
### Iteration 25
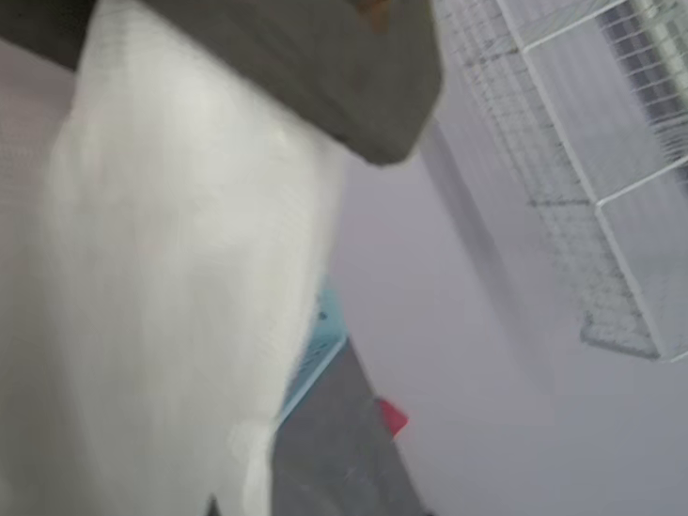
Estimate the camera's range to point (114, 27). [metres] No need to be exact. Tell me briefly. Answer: Point (114, 27) sits 0.06 m from the camera.
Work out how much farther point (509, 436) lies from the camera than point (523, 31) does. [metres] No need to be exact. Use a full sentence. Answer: The additional distance from the camera to point (509, 436), beyond point (523, 31), is 0.15 m.

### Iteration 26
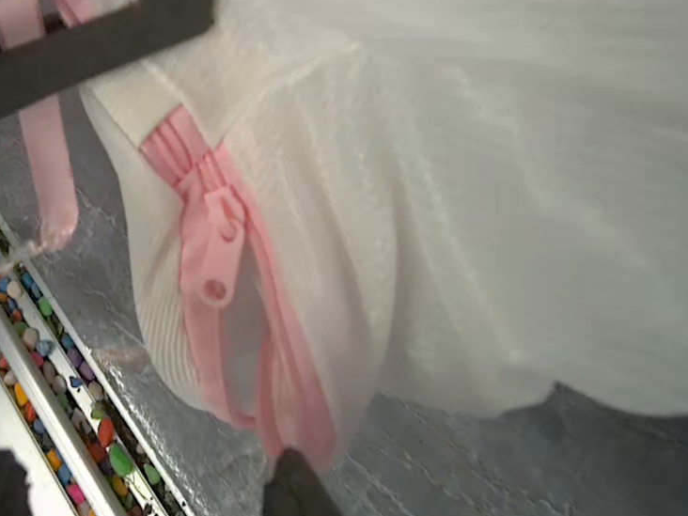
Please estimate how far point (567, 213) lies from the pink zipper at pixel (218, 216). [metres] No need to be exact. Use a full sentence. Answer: distance from point (567, 213) to the pink zipper at pixel (218, 216) is roughly 0.06 m
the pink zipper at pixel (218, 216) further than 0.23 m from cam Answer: No
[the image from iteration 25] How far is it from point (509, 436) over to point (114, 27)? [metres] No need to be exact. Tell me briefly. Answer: Straight-line distance, point (509, 436) to point (114, 27): 0.73 m.
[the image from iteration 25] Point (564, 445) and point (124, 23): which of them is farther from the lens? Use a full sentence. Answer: Of point (564, 445) and point (124, 23), the one sitting further away is point (564, 445).
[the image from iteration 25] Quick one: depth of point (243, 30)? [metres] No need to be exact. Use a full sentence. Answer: The estimated depth of point (243, 30) from the camera is 0.06 m.
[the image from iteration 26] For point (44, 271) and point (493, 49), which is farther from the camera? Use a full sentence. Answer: From the camera's viewpoint, the farther of point (44, 271) and point (493, 49) is point (44, 271).
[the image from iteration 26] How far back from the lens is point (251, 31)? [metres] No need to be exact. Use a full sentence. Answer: From where the picture was taken, point (251, 31) is about 0.13 m away.
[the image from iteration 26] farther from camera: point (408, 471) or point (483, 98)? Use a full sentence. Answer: Of the two, point (408, 471) and point (483, 98), the farther is point (408, 471).
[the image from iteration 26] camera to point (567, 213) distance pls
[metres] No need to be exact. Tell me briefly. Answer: Point (567, 213) appears at a camera distance of 0.13 m.
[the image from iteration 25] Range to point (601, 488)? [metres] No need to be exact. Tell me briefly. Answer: The image puts point (601, 488) at a depth of 0.73 m.
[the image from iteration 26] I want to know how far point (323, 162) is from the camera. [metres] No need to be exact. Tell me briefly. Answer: The image puts point (323, 162) at a depth of 0.13 m.
